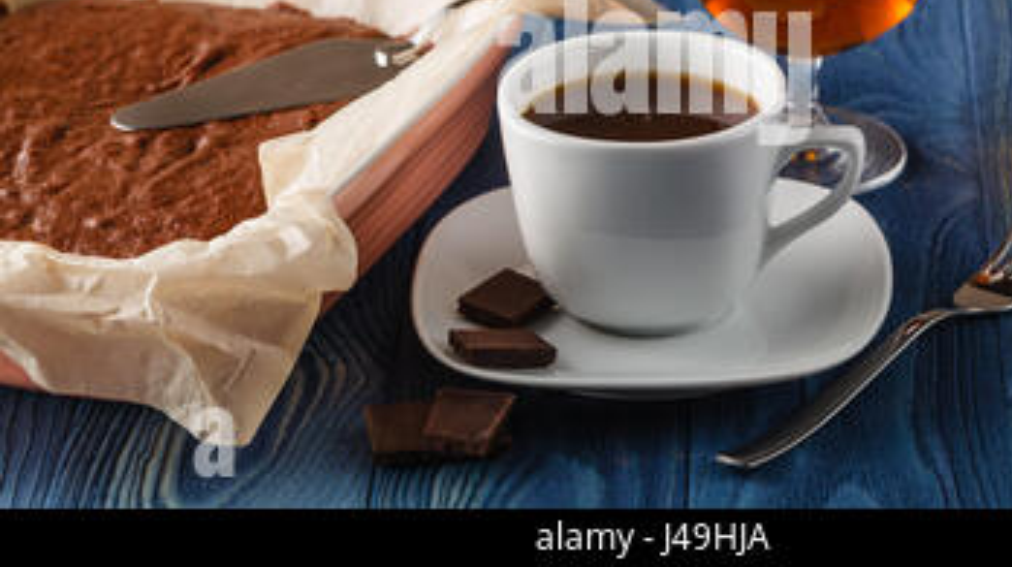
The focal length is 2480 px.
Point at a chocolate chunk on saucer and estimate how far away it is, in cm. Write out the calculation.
Location: (501, 347)
Endpoints: (452, 341), (553, 353)
Size in pixels = √((553 - 452)² + (353 - 341)²) = 102 px
Physical size ≈ 2.9 cm
Depth = focal length · physical size / size in pixels = 2480 · 2.9 / 102 = 70.5 cm
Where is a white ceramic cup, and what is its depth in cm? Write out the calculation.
Location: (661, 187)
Endpoints: (513, 187), (856, 178)
Size in pixels = √((856 - 513)² + (187 - 178)²) = 343 px
Physical size ≈ 10.0 cm
Depth = focal length · physical size / size in pixels = 2480 · 10.0 / 343 = 72.3 cm
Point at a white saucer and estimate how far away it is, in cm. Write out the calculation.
Location: (722, 356)
Endpoints: (414, 309), (885, 309)
Size in pixels = 885 - 414 = 471 px
Physical size ≈ 14.1 cm
Depth = focal length · physical size / size in pixels = 2480 · 14.1 / 471 = 74.2 cm
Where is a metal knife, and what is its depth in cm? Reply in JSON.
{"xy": [332, 56], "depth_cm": 85.3}
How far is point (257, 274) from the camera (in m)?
0.71
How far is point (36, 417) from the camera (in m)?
0.72
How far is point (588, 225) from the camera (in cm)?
71.6
